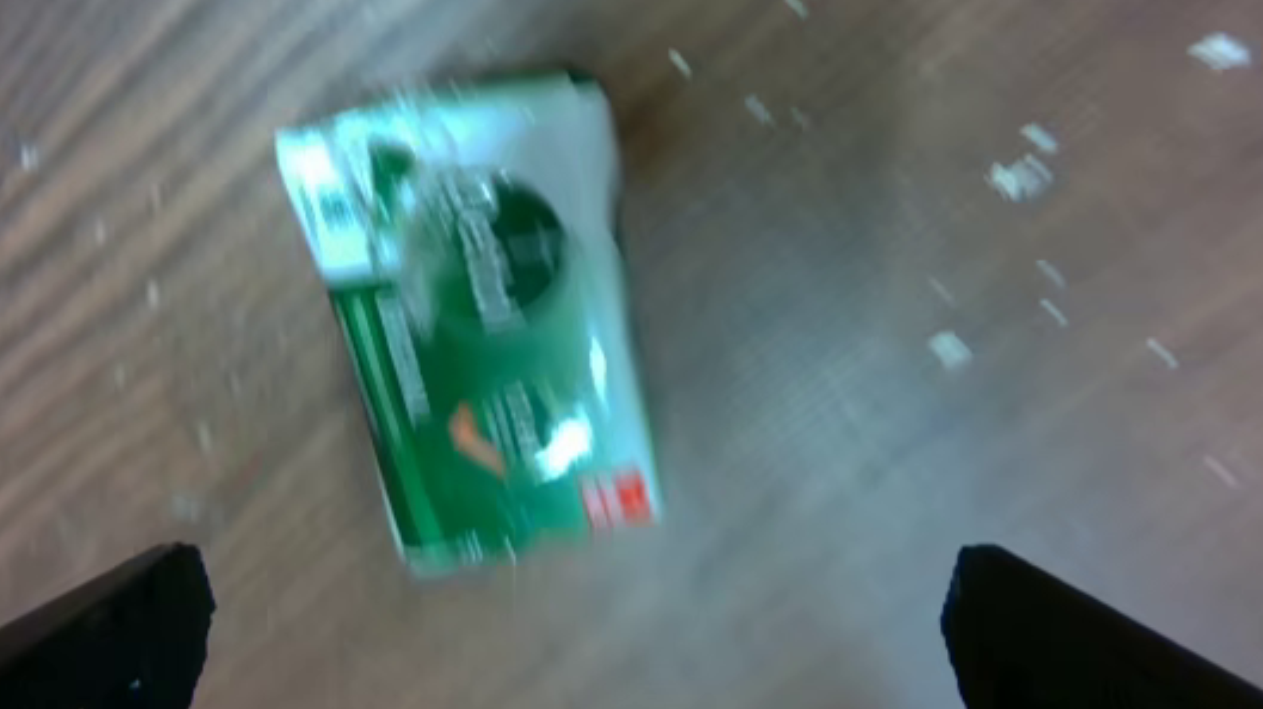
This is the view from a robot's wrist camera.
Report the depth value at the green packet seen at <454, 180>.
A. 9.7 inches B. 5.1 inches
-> B
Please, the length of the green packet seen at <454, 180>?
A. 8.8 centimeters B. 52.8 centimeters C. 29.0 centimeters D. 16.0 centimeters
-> A
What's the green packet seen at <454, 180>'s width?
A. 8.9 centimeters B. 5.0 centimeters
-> B
